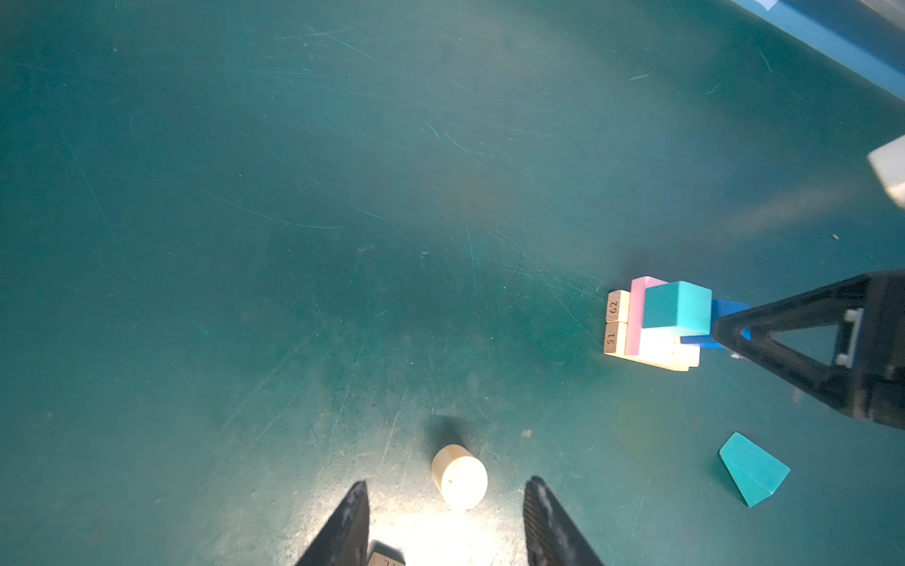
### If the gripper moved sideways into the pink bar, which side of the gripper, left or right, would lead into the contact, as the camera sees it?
right

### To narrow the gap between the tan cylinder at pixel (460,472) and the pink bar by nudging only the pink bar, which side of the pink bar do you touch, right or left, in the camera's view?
right

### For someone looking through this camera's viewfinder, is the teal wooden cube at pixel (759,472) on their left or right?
right

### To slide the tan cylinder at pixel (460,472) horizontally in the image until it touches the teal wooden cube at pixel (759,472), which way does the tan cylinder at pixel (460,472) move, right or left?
right

